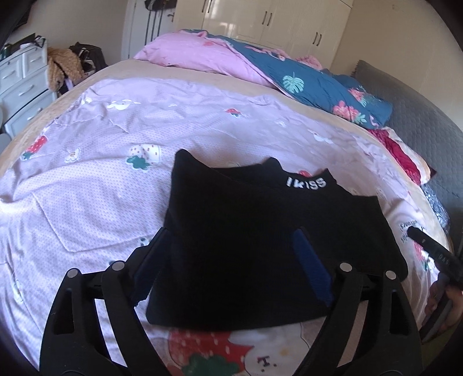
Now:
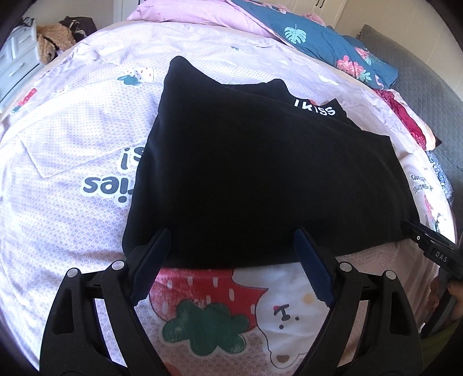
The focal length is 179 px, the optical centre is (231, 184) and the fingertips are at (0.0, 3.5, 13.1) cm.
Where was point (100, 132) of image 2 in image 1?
[117, 218]
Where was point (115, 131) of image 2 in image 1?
[130, 219]
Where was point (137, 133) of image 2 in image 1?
[150, 223]
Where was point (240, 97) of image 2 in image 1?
[238, 188]
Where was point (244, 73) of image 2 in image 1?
[243, 148]
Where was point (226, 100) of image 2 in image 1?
[227, 193]
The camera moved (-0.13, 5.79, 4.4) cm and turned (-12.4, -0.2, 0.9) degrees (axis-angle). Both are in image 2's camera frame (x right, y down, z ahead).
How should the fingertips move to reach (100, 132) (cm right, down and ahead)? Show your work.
In image 1: (117, 218)
Lens distortion: too large to triangulate
Depth ≈ 14.5 cm
Right of the camera ≈ -13.8 cm
Down from the camera ≈ -5.5 cm
Offset = (right, down, depth) - fingertips = (-13.8, -5.5, 14.5) - (0.0, 3.5, 13.1) = (-13.8, -9.0, 1.4) cm
Is that point where the fingertips would close? no
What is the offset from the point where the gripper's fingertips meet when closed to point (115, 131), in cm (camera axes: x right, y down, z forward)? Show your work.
In image 1: (130, 219)
Lens distortion: too large to triangulate
Depth ≈ 15.0 cm
Right of the camera ≈ -12.0 cm
Down from the camera ≈ -5.4 cm
Offset = (right, down, depth) - fingertips = (-12.0, -5.4, 15.0) - (0.0, 3.5, 13.1) = (-12.0, -8.9, 1.9) cm
Is that point where the fingertips would close? no
